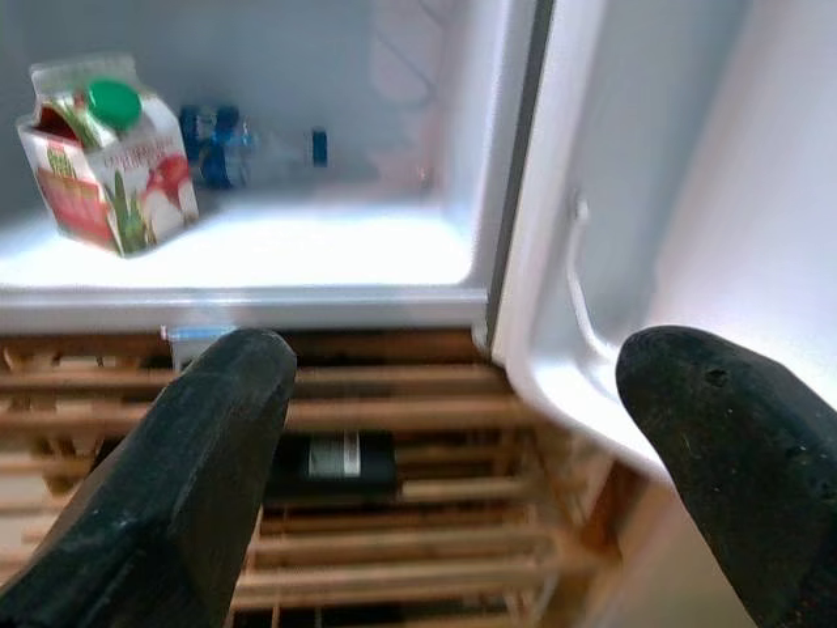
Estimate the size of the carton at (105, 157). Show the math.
Physical size ≈ 12.0 cm
Opposite edges: (81, 59), (129, 253)
Size in pixels = √((129 - 81)² + (253 - 59)²) = 200 px
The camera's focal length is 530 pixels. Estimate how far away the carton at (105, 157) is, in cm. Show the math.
Distance = focal length × physical size / size in pixels = 530 × 12.0 / 200 = 31.8 cm
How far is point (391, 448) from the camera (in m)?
0.480
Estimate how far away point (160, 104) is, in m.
0.347
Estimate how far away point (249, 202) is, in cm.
43.0
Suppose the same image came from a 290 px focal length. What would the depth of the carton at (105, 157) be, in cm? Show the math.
Distance = focal length × physical size / size in pixels = 290 × 12.0 / 200 = 17.4 cm
